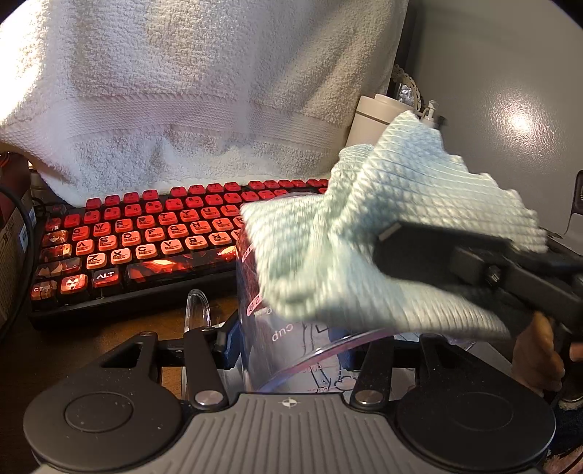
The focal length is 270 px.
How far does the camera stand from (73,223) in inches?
6.43

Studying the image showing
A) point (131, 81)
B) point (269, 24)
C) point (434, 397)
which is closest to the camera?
point (434, 397)

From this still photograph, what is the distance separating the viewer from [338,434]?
4.7cm

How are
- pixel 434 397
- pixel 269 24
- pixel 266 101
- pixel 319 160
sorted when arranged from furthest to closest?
pixel 319 160 > pixel 266 101 > pixel 269 24 > pixel 434 397

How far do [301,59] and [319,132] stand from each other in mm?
109

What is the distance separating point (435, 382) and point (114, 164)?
0.993ft

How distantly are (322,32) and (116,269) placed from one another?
35.3 cm

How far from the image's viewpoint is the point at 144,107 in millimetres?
203

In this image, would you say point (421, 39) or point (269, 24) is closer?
point (269, 24)

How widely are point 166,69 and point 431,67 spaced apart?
1.678 ft

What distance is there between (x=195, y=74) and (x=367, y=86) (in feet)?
0.866

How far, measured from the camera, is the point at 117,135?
210mm

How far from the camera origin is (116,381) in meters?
0.058

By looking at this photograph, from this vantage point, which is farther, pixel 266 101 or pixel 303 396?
pixel 266 101

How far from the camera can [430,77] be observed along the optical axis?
418 mm

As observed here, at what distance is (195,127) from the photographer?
257 millimetres

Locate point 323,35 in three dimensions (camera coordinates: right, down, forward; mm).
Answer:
(43, -284, 266)

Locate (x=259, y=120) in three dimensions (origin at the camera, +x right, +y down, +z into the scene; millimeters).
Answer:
(-37, -161, 300)

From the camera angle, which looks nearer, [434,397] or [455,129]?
[434,397]

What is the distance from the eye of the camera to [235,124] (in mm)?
283

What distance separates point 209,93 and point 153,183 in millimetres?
109

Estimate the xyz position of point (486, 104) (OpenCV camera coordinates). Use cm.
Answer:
(36.2, -27.4, 34.5)

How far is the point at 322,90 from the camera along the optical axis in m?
0.315
